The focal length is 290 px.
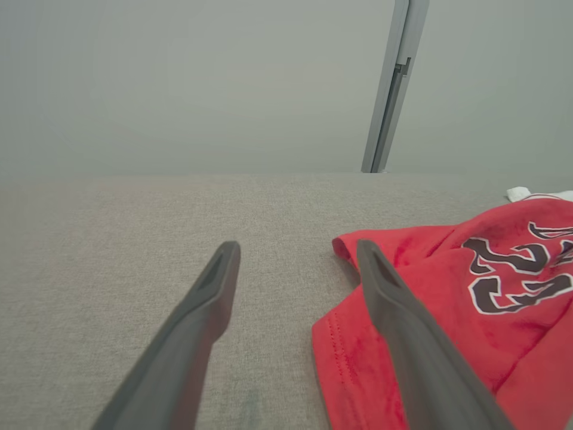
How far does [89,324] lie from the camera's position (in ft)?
0.628

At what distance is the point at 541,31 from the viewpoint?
0.599m

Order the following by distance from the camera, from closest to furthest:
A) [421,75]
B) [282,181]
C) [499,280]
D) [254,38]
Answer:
[499,280]
[282,181]
[254,38]
[421,75]

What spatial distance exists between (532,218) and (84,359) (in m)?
0.369

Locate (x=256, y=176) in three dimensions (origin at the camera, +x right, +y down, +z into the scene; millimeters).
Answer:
(-41, -51, 403)

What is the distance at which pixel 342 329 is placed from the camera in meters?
0.172

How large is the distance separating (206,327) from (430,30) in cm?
73.1

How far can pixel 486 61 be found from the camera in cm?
63.1

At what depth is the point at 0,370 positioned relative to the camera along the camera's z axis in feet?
0.546

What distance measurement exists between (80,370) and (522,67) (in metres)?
0.926

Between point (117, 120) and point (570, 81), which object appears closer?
point (117, 120)

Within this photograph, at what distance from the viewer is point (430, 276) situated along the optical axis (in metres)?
0.188

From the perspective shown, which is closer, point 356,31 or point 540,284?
point 540,284

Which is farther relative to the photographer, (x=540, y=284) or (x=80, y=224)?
(x=80, y=224)

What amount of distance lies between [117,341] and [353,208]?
23.8 cm

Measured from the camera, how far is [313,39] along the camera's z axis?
1.846 feet

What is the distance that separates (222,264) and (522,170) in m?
1.009

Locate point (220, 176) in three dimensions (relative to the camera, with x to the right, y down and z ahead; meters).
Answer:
(-0.087, -0.050, 0.394)

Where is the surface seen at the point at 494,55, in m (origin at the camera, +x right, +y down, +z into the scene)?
(0.469, -0.360, 0.624)

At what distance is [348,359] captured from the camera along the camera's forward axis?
6.35 inches

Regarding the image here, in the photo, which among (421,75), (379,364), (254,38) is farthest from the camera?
(421,75)

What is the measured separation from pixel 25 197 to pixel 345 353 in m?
0.376

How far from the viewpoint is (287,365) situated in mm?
173
